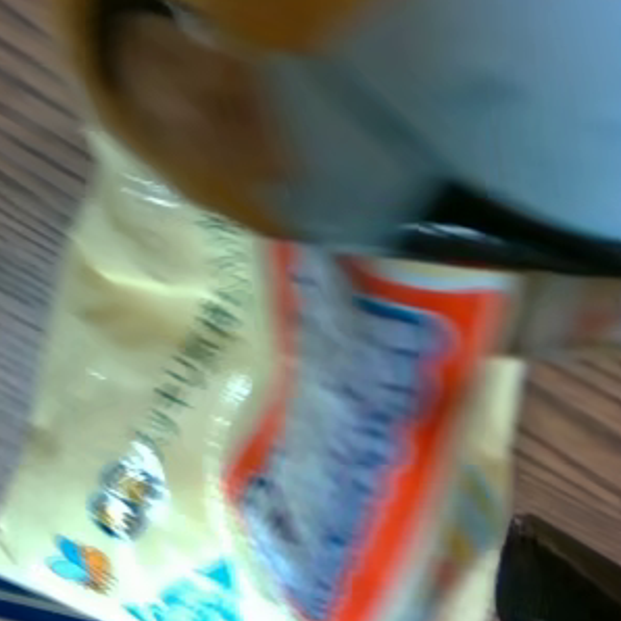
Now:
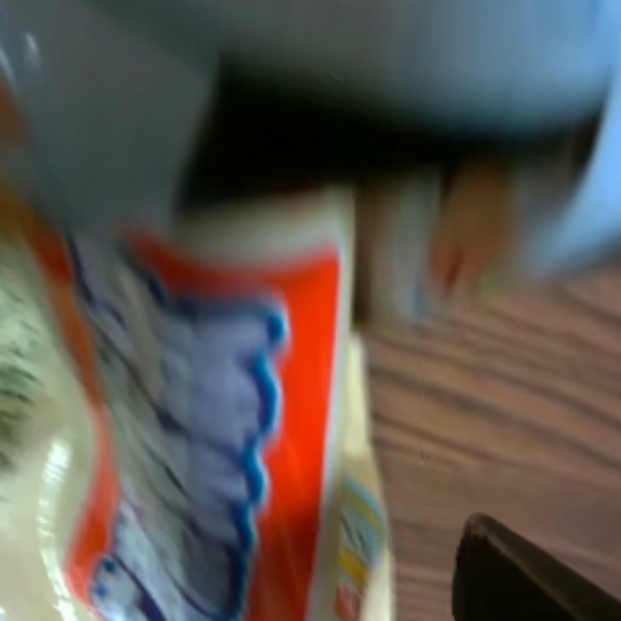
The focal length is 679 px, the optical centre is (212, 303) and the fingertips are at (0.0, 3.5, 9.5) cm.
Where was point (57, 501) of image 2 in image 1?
[230, 420]
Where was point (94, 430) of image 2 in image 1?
[274, 373]
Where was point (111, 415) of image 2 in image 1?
[292, 367]
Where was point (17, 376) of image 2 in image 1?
[221, 314]
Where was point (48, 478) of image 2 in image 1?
[224, 400]
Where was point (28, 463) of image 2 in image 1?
[213, 385]
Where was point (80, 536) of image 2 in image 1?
[241, 453]
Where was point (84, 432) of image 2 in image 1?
[264, 373]
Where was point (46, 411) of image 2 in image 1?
[241, 348]
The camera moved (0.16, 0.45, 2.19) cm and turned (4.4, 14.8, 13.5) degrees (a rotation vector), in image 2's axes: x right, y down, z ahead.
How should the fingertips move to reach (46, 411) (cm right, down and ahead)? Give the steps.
Match in image 1: (241, 348)
Lens distortion: small
With the camera's turn undone = (241, 348) rotated by (-4.4, -14.8, -13.5) degrees = (81, 415)
Parallax in x = 81 - 46 = 35 px
Pixels from centre = 81 - 212 = -131 px
Depth = (focal length * move right - pixels from centre * move ahead) / parallax = (679 * 0.16 - (-131) * 2.19) / 35 = (108.64 - (-286.89)) / 35 = 395.53 / 35 = 11.3 cm
Right of the camera = (x - centre x) * depth / focal length = (46 - 212) * 11.3 / 679 = -2.8 cm
Down from the camera = (y - centre y) * depth / focal length = (411 - 303) * 11.3 / 679 = 1.8 cm
Offset = (right, down, depth) - fingertips = (-2.8, 1.8, 11.3) - (0.0, 3.5, 9.5) = (-2.8, -1.7, 1.8) cm
Is that point where the fingertips would close? no
